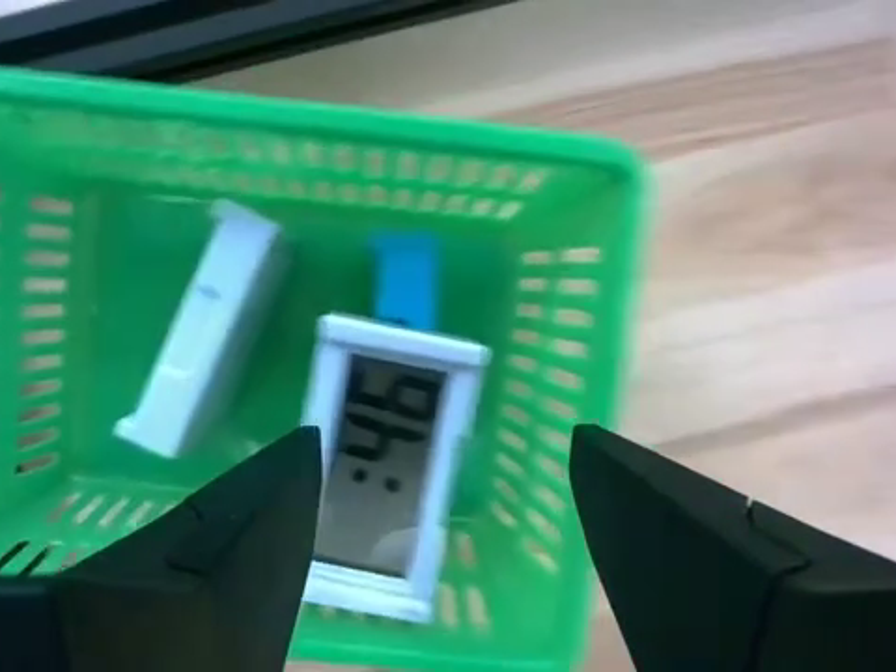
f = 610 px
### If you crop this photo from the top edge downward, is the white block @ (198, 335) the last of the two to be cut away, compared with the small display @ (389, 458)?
No

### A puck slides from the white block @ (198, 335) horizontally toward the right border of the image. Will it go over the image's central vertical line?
Yes

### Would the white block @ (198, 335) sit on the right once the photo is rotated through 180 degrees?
Yes

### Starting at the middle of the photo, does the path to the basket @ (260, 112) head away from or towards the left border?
Towards

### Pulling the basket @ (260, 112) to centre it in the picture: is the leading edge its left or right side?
Right

